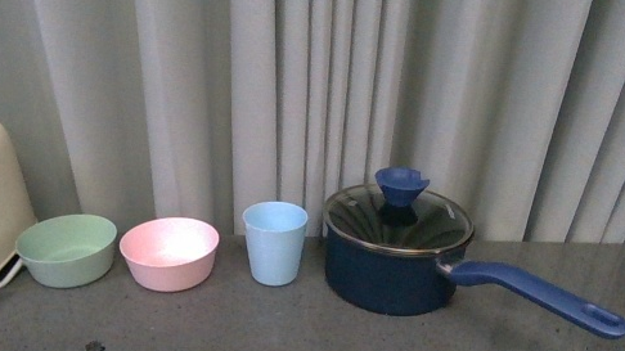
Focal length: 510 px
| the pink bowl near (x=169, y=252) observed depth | 0.664 m |
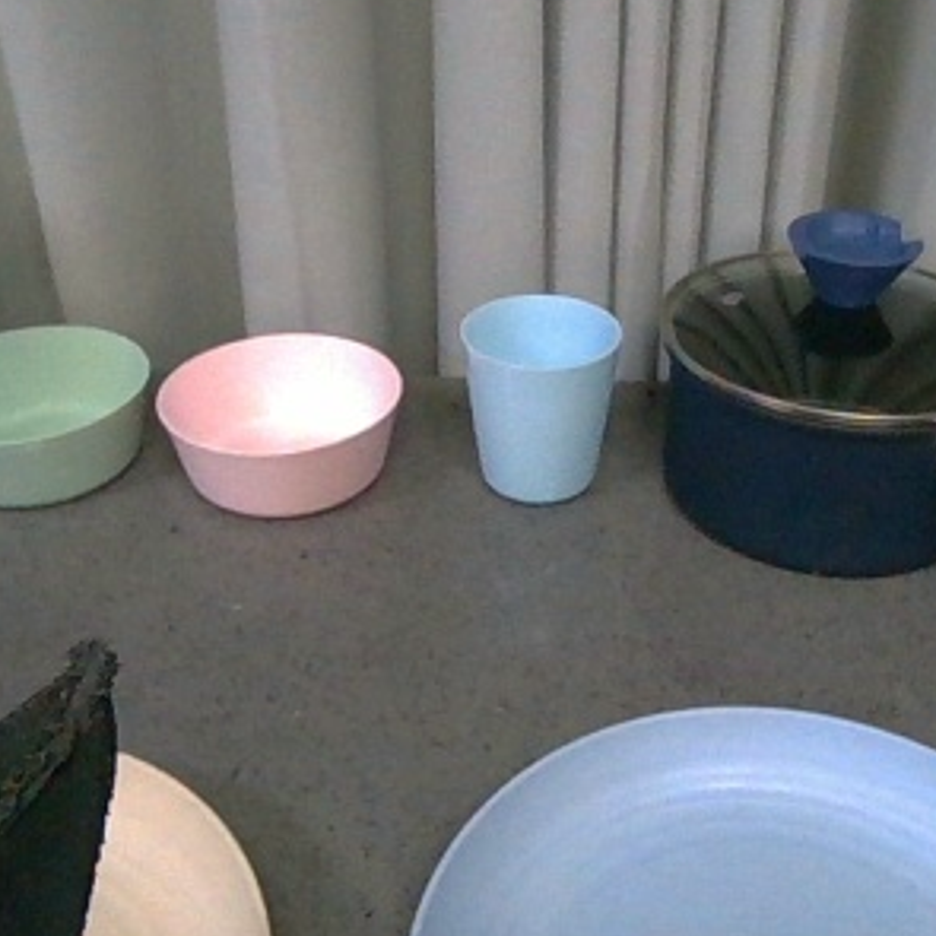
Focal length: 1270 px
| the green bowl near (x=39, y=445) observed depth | 0.589 m |
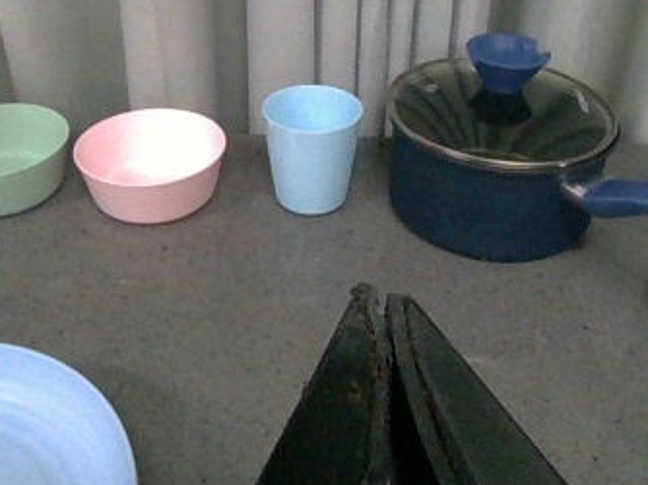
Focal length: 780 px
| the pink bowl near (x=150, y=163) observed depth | 0.652 m |
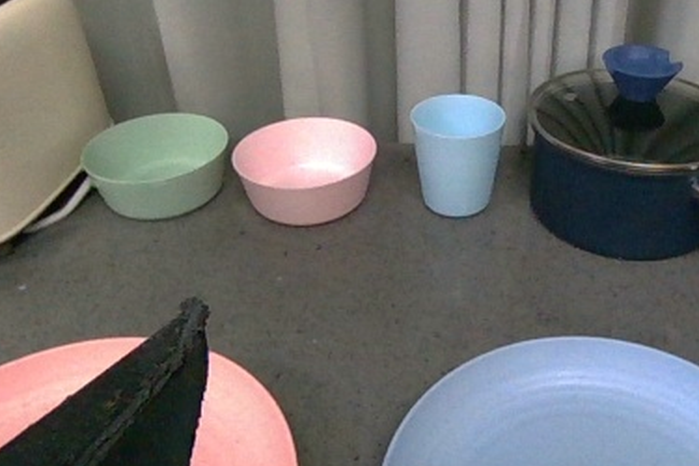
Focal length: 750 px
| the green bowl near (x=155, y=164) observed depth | 0.662 m |
